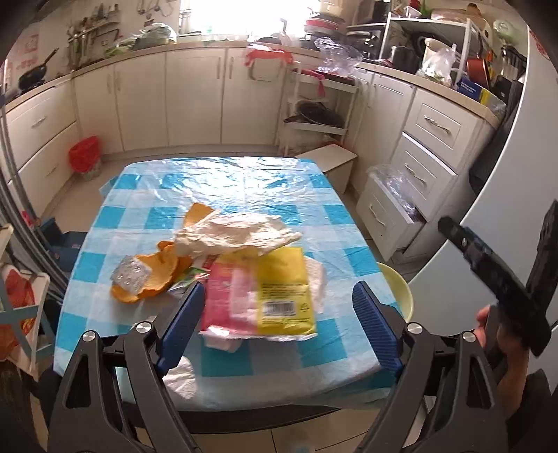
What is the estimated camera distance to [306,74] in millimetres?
902

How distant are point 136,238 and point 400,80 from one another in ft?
3.563

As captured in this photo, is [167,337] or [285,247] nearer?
[167,337]

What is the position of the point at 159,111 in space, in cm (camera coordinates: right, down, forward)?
(-75.1, -73.5, 107.5)

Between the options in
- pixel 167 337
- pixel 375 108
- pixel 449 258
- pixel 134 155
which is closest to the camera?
pixel 167 337

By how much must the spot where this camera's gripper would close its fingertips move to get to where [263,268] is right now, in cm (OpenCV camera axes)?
(-1.4, 0.9, 9.0)

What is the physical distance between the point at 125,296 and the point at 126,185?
0.282 m

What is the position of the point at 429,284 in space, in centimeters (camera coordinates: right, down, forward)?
(45.2, 17.2, 50.5)

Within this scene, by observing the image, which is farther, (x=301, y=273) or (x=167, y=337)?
(x=301, y=273)

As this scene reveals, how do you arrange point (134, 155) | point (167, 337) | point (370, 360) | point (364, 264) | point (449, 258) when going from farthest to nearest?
1. point (134, 155)
2. point (449, 258)
3. point (364, 264)
4. point (370, 360)
5. point (167, 337)

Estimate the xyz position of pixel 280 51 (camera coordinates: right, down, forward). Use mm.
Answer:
(17, -970, 893)

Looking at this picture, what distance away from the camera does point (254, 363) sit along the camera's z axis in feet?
0.654

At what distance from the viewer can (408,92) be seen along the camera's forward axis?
0.643m

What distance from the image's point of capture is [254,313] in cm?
18.0

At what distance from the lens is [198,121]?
1.196m

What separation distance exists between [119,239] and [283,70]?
1.238 meters

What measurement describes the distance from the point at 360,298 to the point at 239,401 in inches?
6.93

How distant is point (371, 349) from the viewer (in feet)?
0.713

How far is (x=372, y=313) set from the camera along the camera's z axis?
3.42 inches

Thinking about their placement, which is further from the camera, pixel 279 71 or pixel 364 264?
pixel 279 71

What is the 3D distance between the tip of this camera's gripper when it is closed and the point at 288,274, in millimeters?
93

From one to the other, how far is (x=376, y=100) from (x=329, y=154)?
39.1 cm

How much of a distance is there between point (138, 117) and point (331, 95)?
127.0 cm

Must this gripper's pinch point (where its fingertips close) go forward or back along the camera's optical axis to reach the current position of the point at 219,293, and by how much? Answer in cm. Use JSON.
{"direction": "forward", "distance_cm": 5.9}

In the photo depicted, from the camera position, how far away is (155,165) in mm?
444

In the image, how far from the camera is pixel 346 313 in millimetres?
256

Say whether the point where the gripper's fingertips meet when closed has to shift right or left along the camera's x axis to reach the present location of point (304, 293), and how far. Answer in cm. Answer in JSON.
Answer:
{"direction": "right", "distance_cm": 2.8}
